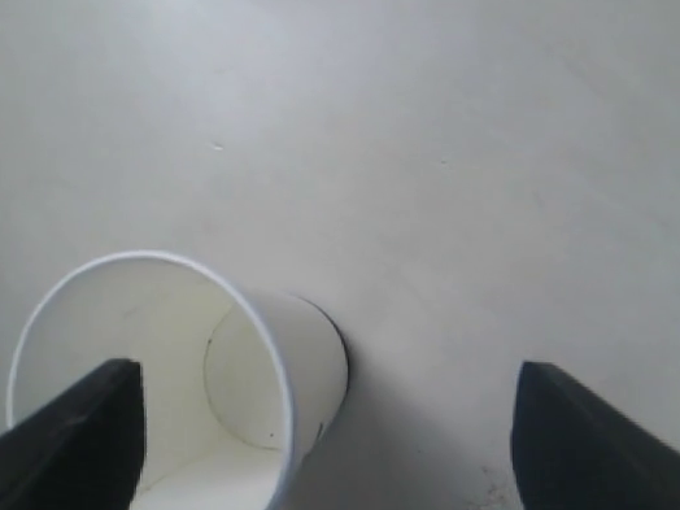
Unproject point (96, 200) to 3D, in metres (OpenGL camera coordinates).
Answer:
(-0.098, 0.022, -0.257)

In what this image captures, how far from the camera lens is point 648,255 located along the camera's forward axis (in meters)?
0.198

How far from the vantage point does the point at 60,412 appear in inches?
3.72

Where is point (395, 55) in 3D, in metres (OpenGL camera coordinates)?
(0.020, 0.071, -0.225)

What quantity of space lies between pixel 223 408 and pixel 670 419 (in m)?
0.146

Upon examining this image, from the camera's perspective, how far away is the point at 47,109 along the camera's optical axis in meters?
0.267

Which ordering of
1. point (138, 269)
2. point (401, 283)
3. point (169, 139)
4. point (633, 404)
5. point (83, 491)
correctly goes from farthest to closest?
point (169, 139), point (401, 283), point (633, 404), point (138, 269), point (83, 491)

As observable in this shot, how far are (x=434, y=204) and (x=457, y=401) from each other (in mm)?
66

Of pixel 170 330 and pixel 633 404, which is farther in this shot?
pixel 170 330

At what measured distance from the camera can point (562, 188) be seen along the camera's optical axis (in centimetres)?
20.6

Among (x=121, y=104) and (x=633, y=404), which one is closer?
(x=633, y=404)

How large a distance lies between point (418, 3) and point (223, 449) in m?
0.170

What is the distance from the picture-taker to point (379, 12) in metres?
0.228

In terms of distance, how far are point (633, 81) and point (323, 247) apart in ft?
0.375

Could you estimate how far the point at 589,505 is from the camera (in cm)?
9.2

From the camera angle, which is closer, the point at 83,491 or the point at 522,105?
the point at 83,491

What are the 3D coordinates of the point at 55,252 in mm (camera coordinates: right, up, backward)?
(-116, 1, -261)

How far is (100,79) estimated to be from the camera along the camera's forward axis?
0.260 metres

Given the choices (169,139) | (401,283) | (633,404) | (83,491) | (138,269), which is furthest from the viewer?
(169,139)

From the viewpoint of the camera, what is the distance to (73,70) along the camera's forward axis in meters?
0.264

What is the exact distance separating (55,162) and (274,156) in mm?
98

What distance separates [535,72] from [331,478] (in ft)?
0.502

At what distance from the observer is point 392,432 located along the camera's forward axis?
8.55 inches
